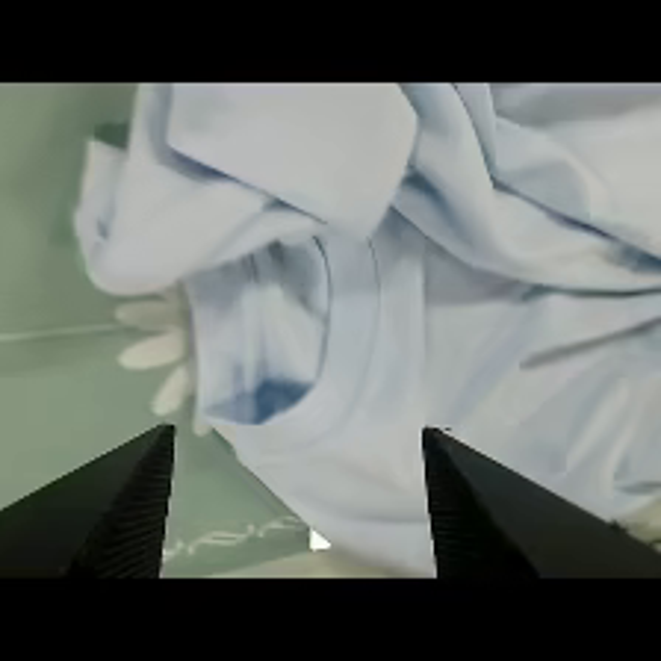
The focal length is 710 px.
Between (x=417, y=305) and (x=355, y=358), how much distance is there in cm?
4.2

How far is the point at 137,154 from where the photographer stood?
0.918 ft

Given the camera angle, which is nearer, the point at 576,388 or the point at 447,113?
the point at 447,113

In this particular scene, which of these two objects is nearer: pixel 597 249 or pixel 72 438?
pixel 72 438

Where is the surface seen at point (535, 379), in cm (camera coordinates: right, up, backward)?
(12.7, -2.1, -39.6)

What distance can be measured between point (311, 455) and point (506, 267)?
0.142m

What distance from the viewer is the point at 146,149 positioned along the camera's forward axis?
0.283 metres

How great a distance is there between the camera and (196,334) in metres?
0.315

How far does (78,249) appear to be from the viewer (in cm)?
28.9

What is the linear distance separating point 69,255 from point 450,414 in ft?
0.684

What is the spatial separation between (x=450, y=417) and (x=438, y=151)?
0.453ft

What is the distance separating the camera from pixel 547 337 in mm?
393

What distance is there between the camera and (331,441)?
35.0 cm

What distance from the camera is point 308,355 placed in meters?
0.339

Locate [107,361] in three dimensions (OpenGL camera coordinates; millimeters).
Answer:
(-85, -8, -302)

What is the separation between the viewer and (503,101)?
1.160 feet

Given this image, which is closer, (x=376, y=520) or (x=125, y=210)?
(x=125, y=210)

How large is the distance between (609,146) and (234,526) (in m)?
0.282

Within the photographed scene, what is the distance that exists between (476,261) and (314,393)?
0.109 metres

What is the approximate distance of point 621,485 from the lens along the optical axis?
0.444m

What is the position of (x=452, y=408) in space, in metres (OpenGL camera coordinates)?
(0.077, -0.036, -0.378)
